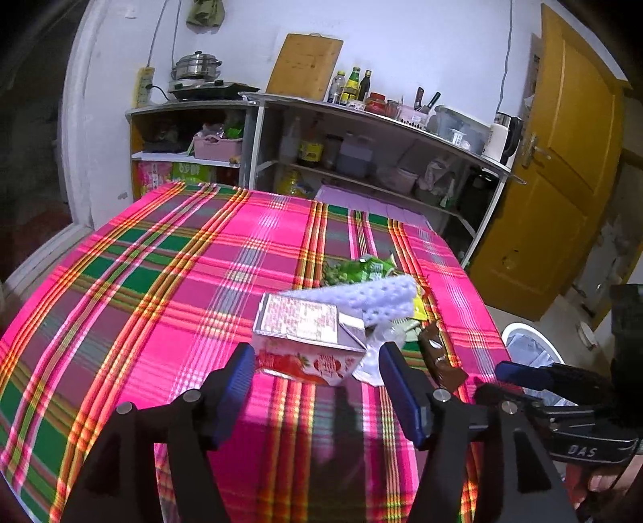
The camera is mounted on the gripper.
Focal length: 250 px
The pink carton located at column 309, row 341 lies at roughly 14.4 centimeters from the camera.
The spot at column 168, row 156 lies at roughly 92.1 centimeters from the camera.
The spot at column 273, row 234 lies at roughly 33.2 centimeters from the camera.
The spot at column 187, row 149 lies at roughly 94.6 centimeters from the camera.
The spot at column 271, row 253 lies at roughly 29.5 centimeters from the camera.
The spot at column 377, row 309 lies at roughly 17.9 centimeters from the camera.
